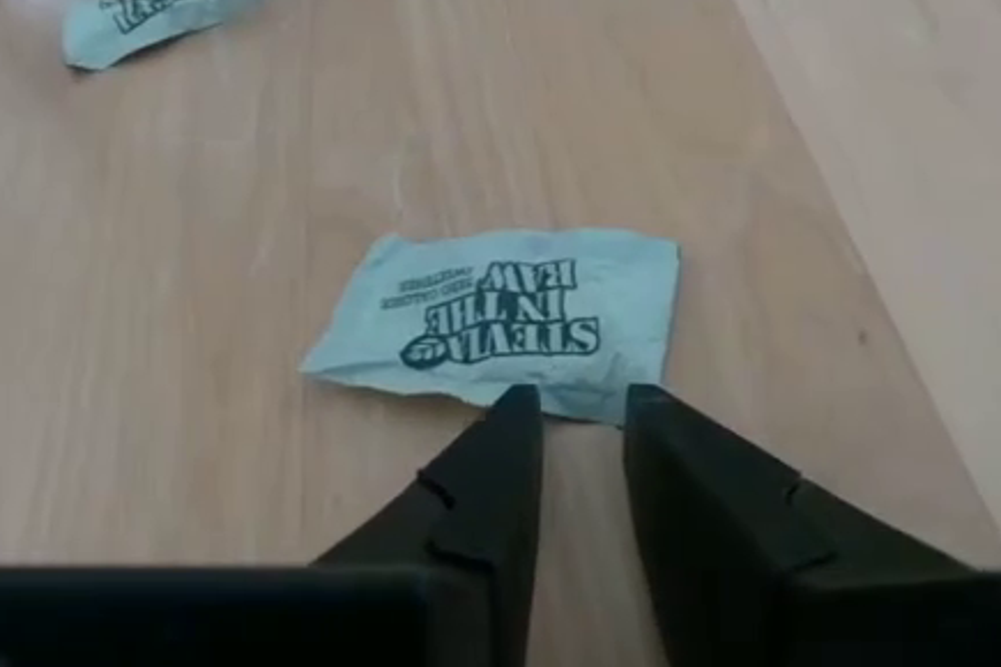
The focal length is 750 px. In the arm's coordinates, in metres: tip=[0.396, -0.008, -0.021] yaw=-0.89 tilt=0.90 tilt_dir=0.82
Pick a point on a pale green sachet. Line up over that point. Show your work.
Pale green sachet: pixel (132, 26)
Spot straight below the gripper: (580, 413)
Offset right in the image ~ -0.079 m
Offset up in the image ~ 0.073 m
Image right, in the arm's axes = (cos(yaw), sin(yaw)) = (cos(-0.89), sin(-0.89)) = (0.629, -0.777)
Image up, in the arm's axes = (-sin(yaw), cos(yaw)) = (0.777, 0.629)
Move = offset right * image right + offset up * image up = -0.079 * (0.629, -0.777) + 0.073 * (0.777, 0.629) = (0.007, 0.107) m
New position = tip + move = (0.396, -0.008) + (0.007, 0.107) = (0.403, 0.099) m
Length of the move = sqrt(0.007**2 + 0.107**2) = 0.107 m
Already lined up (within 0.02 m)? 0.107 >= 0.02, so no
